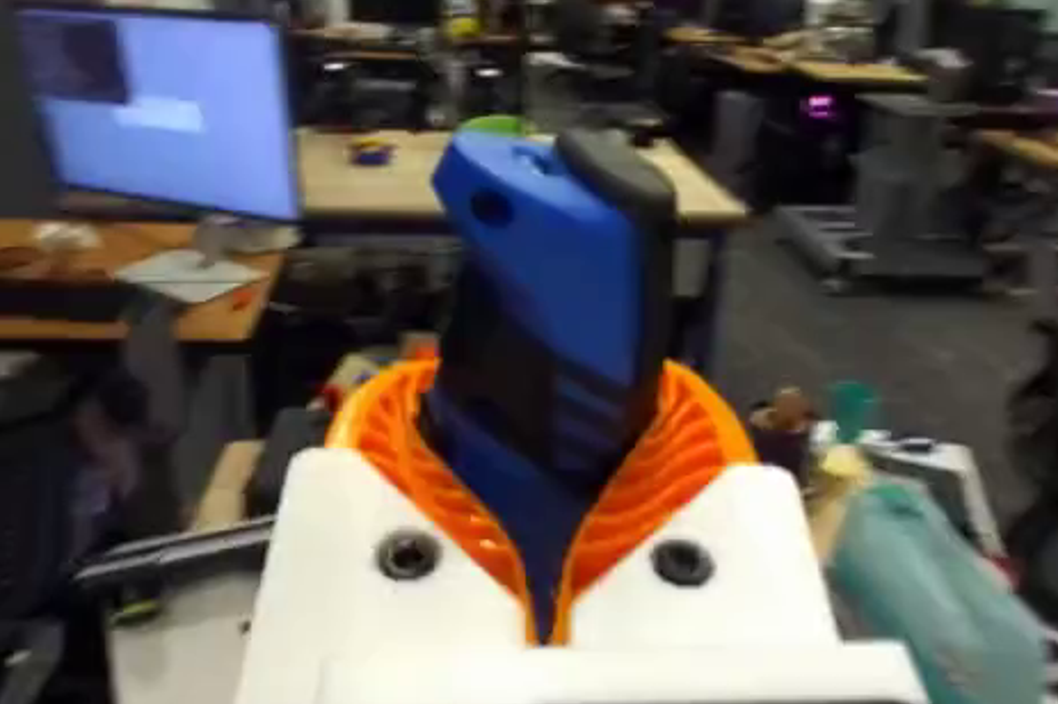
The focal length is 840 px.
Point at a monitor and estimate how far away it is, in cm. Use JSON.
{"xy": [158, 92], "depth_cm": 162.6}
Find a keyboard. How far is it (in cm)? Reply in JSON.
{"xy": [1, 298], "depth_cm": 161.8}
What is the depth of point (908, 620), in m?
0.69
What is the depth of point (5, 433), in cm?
99.1
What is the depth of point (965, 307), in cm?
398.8
